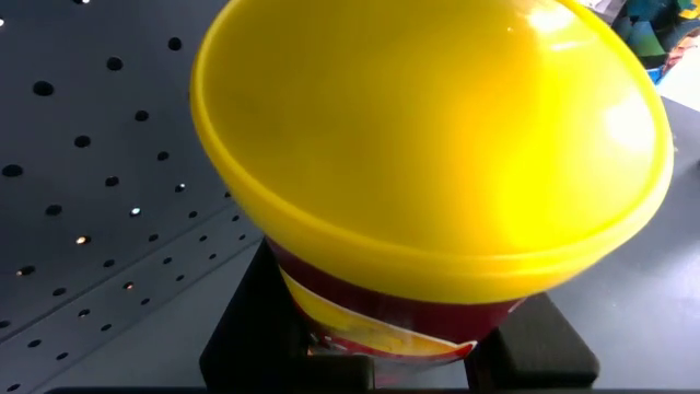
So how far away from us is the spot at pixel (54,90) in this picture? 14.4 cm
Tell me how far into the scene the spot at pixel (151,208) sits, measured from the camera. 20.4 cm
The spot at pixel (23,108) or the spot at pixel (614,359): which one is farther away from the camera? The spot at pixel (614,359)
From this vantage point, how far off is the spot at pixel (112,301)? 21.6 cm
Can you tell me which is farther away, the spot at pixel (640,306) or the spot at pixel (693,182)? The spot at pixel (693,182)
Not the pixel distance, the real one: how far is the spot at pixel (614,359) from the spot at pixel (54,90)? 33.1 cm
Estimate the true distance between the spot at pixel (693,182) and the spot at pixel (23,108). 48.8 cm
